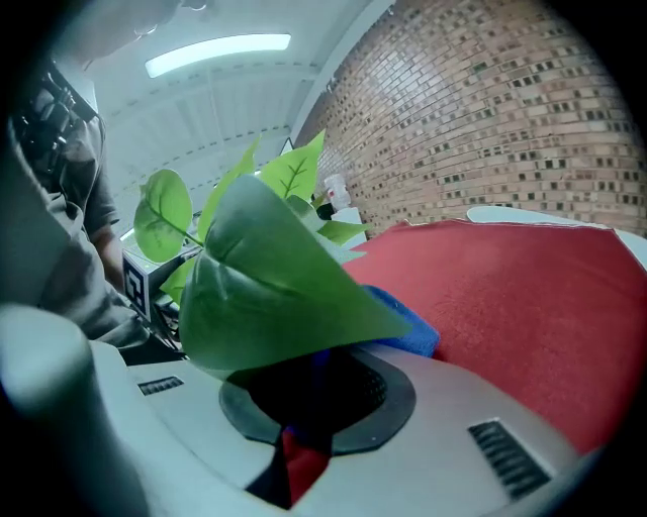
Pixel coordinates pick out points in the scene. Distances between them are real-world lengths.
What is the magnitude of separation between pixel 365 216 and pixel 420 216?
0.901 meters

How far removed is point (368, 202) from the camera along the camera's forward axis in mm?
2050

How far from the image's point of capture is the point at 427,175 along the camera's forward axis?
1.172 metres

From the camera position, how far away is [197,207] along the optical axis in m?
4.127

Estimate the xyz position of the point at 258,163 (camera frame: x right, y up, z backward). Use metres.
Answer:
(-2.128, 3.391, -4.419)

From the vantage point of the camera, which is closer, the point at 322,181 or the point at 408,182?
the point at 408,182

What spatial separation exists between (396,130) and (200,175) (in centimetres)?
490.3

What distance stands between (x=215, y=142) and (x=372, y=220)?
372.5 cm

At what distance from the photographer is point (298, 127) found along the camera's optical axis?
102.04 inches

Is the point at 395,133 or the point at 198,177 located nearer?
the point at 395,133

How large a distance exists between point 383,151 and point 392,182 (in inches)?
14.37

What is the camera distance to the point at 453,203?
1.078 meters

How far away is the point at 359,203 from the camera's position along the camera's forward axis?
222.9 centimetres

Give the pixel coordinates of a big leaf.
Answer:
(272, 284)

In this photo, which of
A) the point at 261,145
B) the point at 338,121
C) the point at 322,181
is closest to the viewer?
the point at 338,121

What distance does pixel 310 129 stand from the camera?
230.5 cm

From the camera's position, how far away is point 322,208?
273.2 centimetres

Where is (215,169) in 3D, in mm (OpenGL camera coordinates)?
(-3056, 2732, -3506)

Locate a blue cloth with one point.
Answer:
(420, 338)
